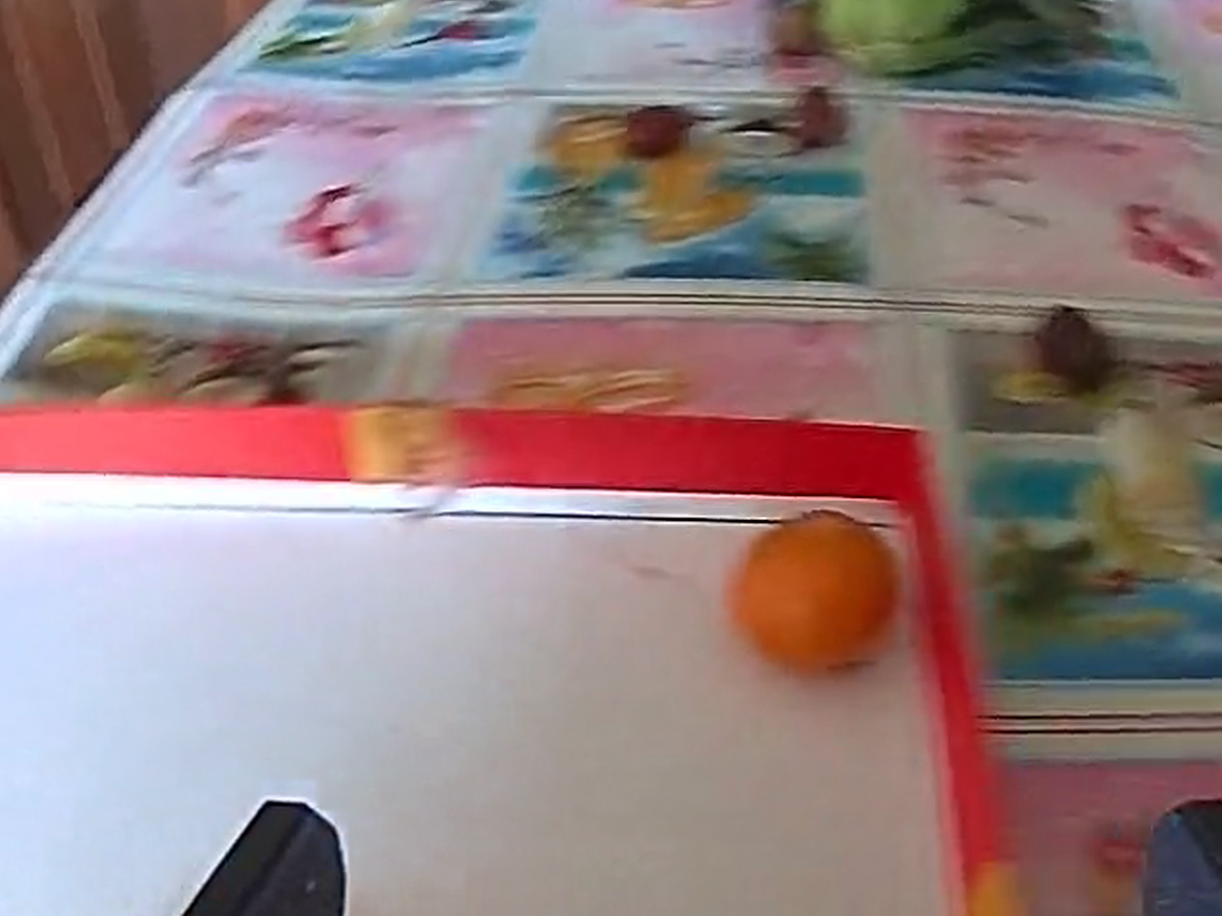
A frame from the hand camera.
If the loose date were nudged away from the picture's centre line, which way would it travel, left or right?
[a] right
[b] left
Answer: a
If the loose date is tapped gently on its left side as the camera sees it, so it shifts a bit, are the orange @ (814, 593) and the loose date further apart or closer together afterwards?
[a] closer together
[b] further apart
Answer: b
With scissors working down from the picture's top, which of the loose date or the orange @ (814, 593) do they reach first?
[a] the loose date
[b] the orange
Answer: a
